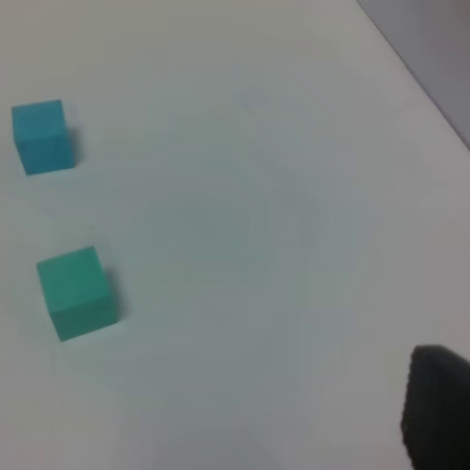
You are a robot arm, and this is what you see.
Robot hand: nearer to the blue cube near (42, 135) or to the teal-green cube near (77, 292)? the teal-green cube
